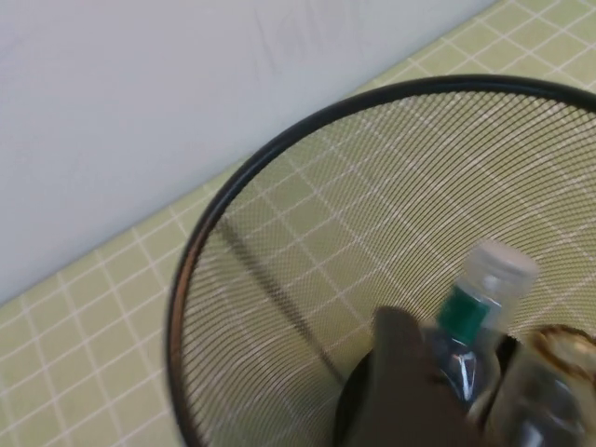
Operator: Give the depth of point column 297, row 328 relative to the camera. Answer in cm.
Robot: 54.1 centimeters.
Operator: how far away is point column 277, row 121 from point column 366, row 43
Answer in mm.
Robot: 134 millimeters.
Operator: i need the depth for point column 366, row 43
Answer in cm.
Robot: 64.1 centimeters.
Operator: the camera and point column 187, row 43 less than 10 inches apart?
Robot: Nope.
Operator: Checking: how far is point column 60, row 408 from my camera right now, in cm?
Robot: 56.7 centimeters.
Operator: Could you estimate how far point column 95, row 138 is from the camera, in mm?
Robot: 556 millimeters.
